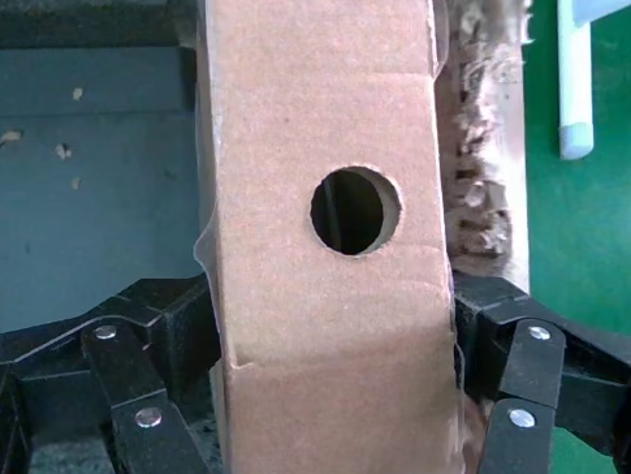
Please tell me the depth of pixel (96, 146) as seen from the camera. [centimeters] 34.3 cm
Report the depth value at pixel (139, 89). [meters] 0.338 m
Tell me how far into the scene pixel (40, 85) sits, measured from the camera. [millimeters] 324 mm
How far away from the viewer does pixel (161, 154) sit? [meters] 0.353 m
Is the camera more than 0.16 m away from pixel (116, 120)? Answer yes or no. Yes
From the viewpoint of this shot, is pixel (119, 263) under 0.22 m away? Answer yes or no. No
